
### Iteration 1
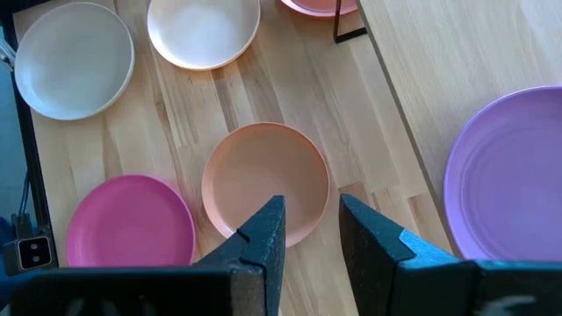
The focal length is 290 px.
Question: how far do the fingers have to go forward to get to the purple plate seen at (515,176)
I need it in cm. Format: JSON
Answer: {"value_cm": 14.5}

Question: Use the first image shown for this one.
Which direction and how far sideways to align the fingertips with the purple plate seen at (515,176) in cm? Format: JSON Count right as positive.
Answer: {"right_cm": 20.2}


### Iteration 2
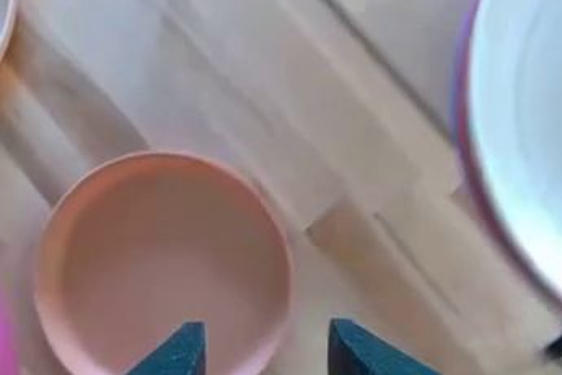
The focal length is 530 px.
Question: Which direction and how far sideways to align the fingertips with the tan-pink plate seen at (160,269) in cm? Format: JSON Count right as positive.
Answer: {"right_cm": -5.3}


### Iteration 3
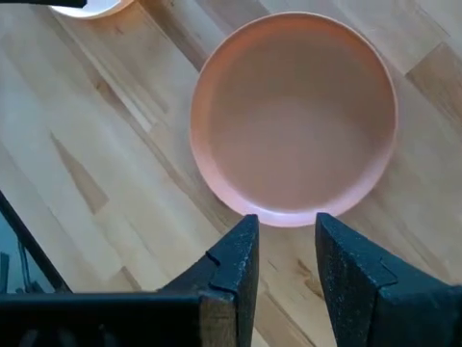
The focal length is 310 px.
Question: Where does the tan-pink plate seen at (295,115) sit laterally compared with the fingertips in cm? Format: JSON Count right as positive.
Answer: {"right_cm": 2.5}


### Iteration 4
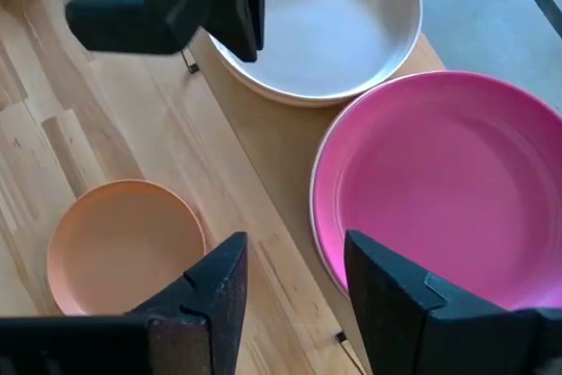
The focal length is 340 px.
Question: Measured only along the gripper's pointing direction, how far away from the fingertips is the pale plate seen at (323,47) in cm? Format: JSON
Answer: {"value_cm": 23.3}

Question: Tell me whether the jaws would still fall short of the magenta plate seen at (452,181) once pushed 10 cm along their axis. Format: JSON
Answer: {"value": true}

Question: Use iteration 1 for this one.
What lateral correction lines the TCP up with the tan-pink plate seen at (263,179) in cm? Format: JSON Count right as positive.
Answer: {"right_cm": -4.6}

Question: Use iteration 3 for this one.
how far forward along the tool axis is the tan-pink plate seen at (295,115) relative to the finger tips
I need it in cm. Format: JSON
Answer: {"value_cm": 19.6}

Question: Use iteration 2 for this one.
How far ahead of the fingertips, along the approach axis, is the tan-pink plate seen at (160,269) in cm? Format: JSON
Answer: {"value_cm": 26.5}

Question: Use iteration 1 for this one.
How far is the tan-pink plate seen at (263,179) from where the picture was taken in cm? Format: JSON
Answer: {"value_cm": 43.2}

